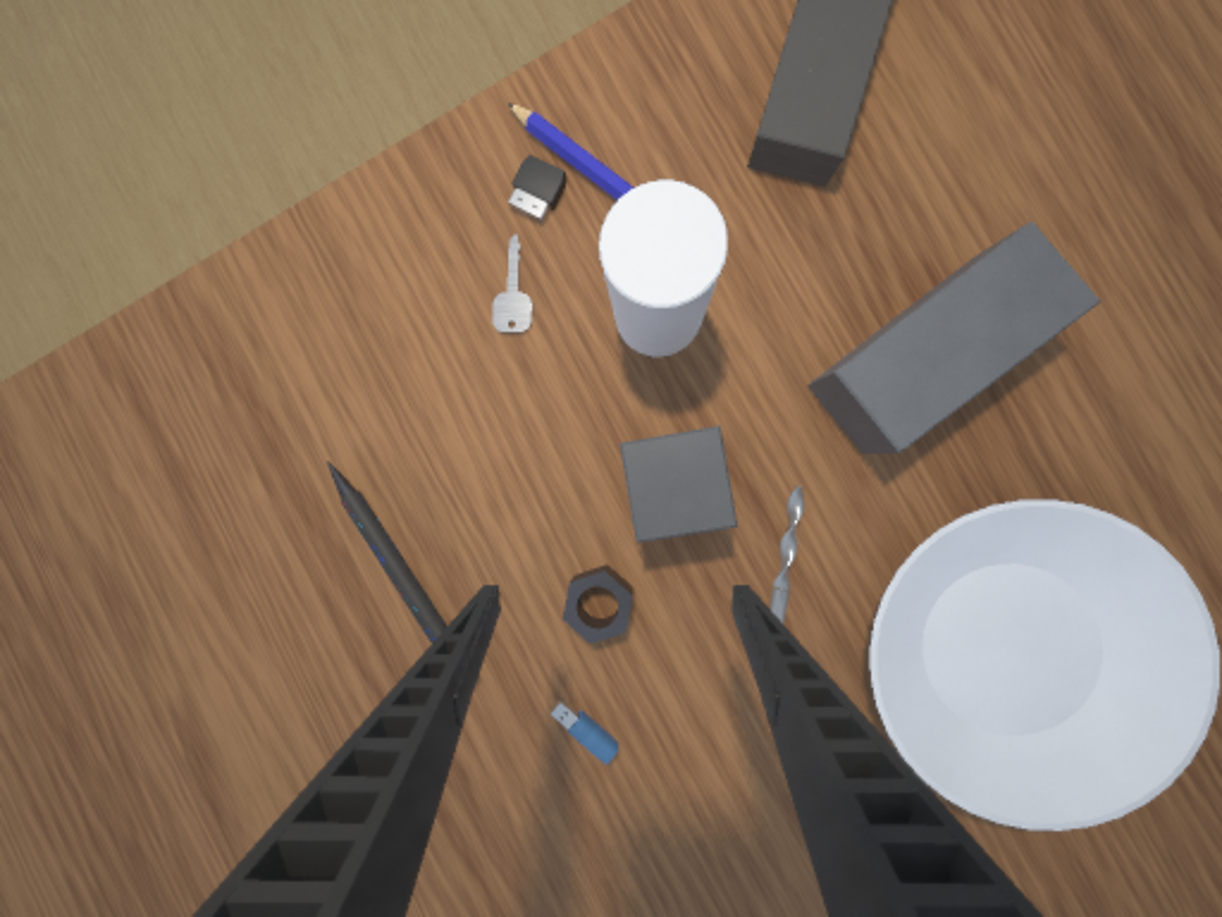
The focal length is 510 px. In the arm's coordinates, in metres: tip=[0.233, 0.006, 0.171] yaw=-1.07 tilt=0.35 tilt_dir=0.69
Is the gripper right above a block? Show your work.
Block: at (679, 485)
Going straight down, the gripper lands at: (631, 535)
Error right in the picture ≈ 0.023 m
Error up in the picture ≈ 0.028 m
Picture right, in the arm's axes = (cos(yaw), sin(yaw)) = (cos(-1.07), sin(-1.07)) = (0.480, -0.877)
Picture up, in the arm's axes = (-sin(yaw), cos(yaw)) = (0.877, 0.480)
Move = error right · picture right + error up · picture up = 0.023 · (0.480, -0.877) + 0.028 · (0.877, 0.480) = (0.036, -0.007) m
New position = tip + move = (0.233, 0.006) + (0.036, -0.007) = (0.269, -0.001) m
Distance to move = √(0.036² + (-0.007)²) = 0.037 m
Lined up (within 0.02 m)? 0.037 ≥ 0.02, so no
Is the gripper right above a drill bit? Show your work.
Drill bit: at (786, 555)
Going straight down, the gripper lands at: (631, 535)
Error right in the picture ≈ 0.079 m
Error up in the picture ≈ -0.008 m
Picture right, in the arm's axes = (cos(yaw), sin(yaw)) = (cos(-1.07), sin(-1.07)) = (0.480, -0.877)
Picture up, in the arm's axes = (-sin(yaw), cos(yaw)) = (0.877, 0.480)
Move = error right · picture right + error up · picture up = 0.079 · (0.480, -0.877) + (-0.008) · (0.877, 0.480) = (0.031, -0.073) m
New position = tip + move = (0.233, 0.006) + (0.031, -0.073) = (0.264, -0.067) m
Distance to move = √(0.031² + (-0.073)²) = 0.079 m
Lined up (within 0.02 m)? 0.079 ≥ 0.02, so no
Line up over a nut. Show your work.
Nut: at (590, 622)
Going straight down, the gripper lands at: (631, 535)
Error right in the picture ≈ -0.020 m
Error up in the picture ≈ -0.043 m
Picture right, in the arm's axes = (cos(yaw), sin(yaw)) = (cos(-1.07), sin(-1.07)) = (0.480, -0.877)
Picture up, in the arm's axes = (-sin(yaw), cos(yaw)) = (0.877, 0.480)
Move = error right · picture right + error up · picture up = -0.020 · (0.480, -0.877) + (-0.043) · (0.877, 0.480) = (-0.047, -0.003) m
New position = tip + move = (0.233, 0.006) + (-0.047, -0.003) = (0.186, 0.003) m
Distance to move = √((-0.047)² + (-0.003)²) = 0.047 m
Lined up already (within 0.02 m)? 0.047 ≥ 0.02, so no
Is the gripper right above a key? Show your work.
Key: at (511, 299)
Going straight down, the gripper lands at: (631, 535)
Error right in the picture ≈ -0.063 m
Error up in the picture ≈ 0.125 m
Picture right, in the arm's axes = (cos(yaw), sin(yaw)) = (cos(-1.07), sin(-1.07)) = (0.480, -0.877)
Picture up, in the arm's axes = (-sin(yaw), cos(yaw)) = (0.877, 0.480)
Move = error right · picture right + error up · picture up = -0.063 · (0.480, -0.877) + 0.125 · (0.877, 0.480) = (0.079, 0.115) m
New position = tip + move = (0.233, 0.006) + (0.079, 0.115) = (0.312, 0.121) m
Distance to move = √(0.079² + 0.115²) = 0.140 m
Lined up (within 0.02 m)? 0.140 ≥ 0.02, so no
